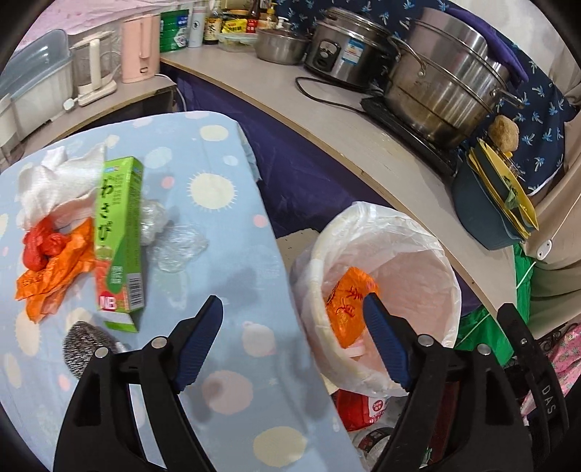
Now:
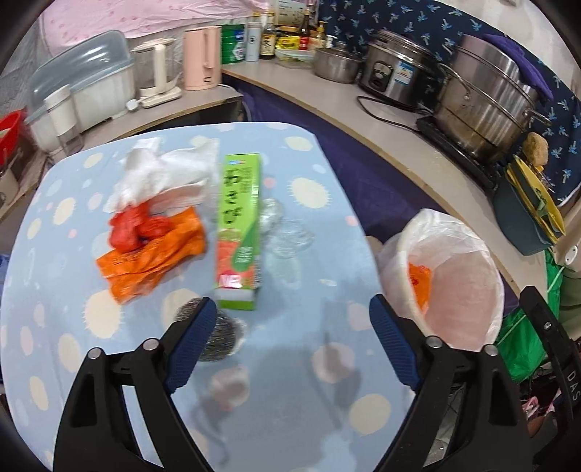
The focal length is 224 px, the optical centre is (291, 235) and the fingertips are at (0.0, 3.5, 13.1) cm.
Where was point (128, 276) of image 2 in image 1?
[35, 297]
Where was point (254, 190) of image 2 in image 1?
[125, 200]
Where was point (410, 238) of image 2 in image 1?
[335, 239]
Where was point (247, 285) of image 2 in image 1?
[121, 308]
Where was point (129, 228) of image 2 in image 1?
[33, 248]
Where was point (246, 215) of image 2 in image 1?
[115, 230]
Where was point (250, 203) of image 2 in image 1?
[121, 216]
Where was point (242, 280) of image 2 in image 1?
[117, 302]
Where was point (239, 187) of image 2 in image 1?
[112, 198]
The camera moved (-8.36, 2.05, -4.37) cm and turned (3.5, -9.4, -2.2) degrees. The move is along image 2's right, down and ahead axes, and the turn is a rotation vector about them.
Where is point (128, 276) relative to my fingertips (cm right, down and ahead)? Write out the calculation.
Same point in image 1: (35, 297)
Lens distortion: too large to triangulate
Depth by eye: about 19.1 cm
Right of the camera: about -17.5 cm
Down from the camera: about 4.4 cm
From the fingertips = (right, down, depth) - fingertips = (-17.5, 4.4, 19.1) - (0.0, 3.5, 13.1) = (-17.5, 0.9, 6.0) cm
If I closed now, would that point be between the fingertips? no
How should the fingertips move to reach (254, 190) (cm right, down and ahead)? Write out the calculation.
Same point in image 1: (125, 200)
Lens distortion: too large to triangulate
Depth by eye: about 22.8 cm
Right of the camera: about -3.9 cm
Down from the camera: about -4.7 cm
From the fingertips = (right, down, depth) - fingertips = (-3.9, -4.7, 22.8) - (0.0, 3.5, 13.1) = (-3.9, -8.2, 9.7) cm
If I closed now, would that point be between the fingertips? no
